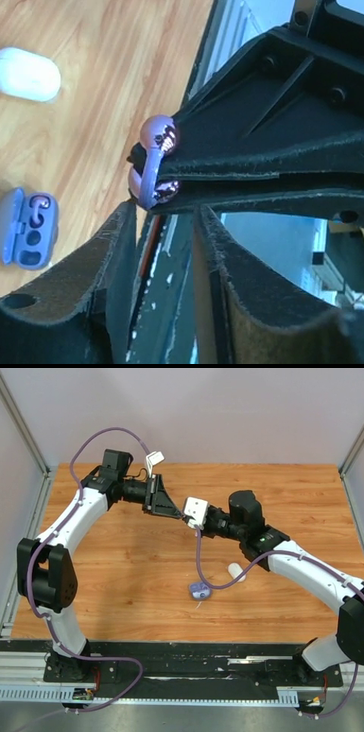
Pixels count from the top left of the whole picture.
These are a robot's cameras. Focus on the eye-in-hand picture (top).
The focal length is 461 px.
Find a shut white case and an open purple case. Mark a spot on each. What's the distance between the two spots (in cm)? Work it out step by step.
Shut white case: at (25, 72), depth ≈ 38.3 cm
Open purple case: at (25, 228), depth ≈ 37.5 cm
Gap in the image plane ≈ 12.9 cm
Depth gap = 38.3 - 37.5 = 0.8 cm
Total distance = √(gap in the image plane² + depth gap²) = √(12.9² + 0.8²) = 12.9 cm
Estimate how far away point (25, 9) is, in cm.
42.4
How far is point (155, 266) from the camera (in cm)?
54.0
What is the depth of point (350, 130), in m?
0.162
